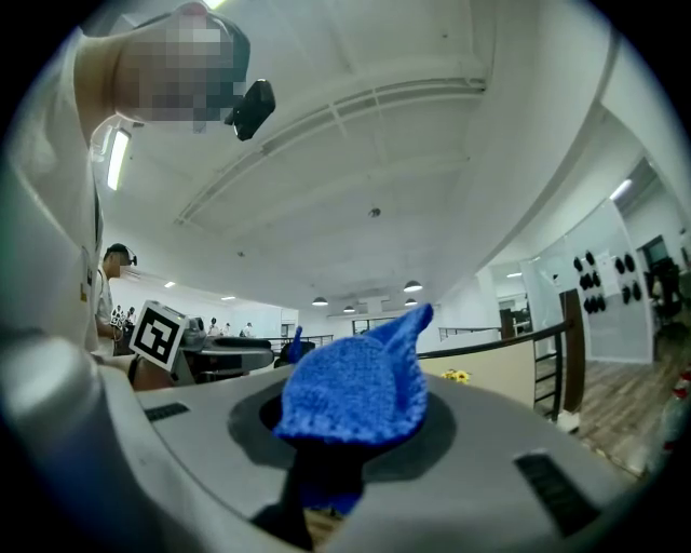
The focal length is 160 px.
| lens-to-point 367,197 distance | 2.8 m |
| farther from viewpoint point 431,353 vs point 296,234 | point 296,234 |
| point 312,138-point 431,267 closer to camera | point 312,138 |
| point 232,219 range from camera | 2.9 m |
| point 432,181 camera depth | 2.5 m |
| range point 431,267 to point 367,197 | 3.7 m |
